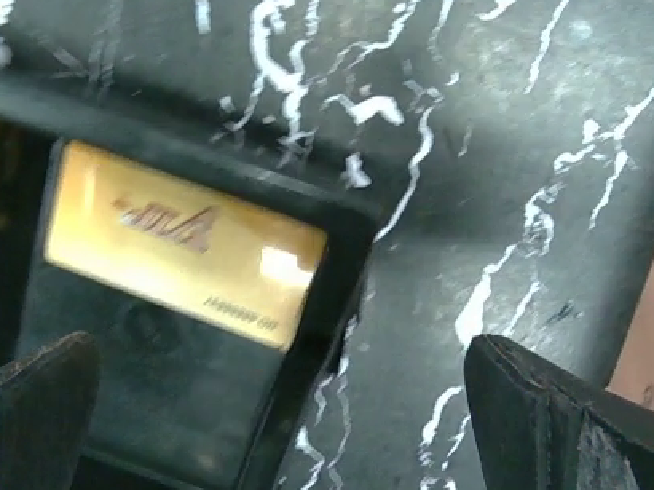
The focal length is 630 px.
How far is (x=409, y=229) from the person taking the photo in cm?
21.2

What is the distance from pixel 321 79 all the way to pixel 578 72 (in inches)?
3.08

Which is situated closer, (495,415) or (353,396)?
(495,415)

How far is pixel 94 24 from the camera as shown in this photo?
204 millimetres

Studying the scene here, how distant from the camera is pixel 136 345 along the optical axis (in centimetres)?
23.6

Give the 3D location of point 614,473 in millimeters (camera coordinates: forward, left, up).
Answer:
(80, -37, -30)

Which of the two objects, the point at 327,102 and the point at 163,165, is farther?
the point at 327,102

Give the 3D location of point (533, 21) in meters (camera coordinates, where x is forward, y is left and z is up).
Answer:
(0.190, -0.061, 0.066)

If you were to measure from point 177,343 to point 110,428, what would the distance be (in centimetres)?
5.0

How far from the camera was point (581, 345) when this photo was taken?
216 mm

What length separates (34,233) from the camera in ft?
0.736

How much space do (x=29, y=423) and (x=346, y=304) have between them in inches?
2.68

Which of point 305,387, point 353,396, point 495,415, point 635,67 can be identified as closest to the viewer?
point 495,415

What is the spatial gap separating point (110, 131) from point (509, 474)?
0.107 meters

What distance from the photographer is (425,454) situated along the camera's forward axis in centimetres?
23.5

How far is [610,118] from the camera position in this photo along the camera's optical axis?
0.640 feet

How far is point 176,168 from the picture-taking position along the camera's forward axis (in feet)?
0.440

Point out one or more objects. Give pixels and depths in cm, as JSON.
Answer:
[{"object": "gold card", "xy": [184, 267], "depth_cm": 20.2}, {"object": "tray", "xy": [291, 395], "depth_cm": 15.0}]
